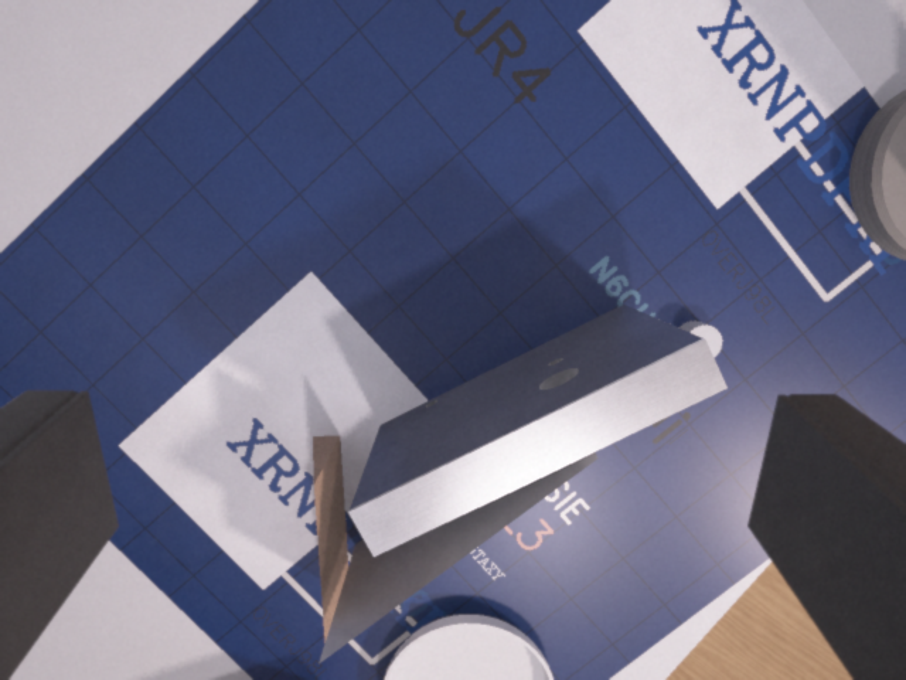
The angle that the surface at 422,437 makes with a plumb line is 0°.
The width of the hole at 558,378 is 1.8 cm.
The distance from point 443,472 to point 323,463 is 8.8 cm.
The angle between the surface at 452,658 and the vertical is 90°.
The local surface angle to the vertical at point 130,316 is 90°.
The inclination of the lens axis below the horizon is 80°.
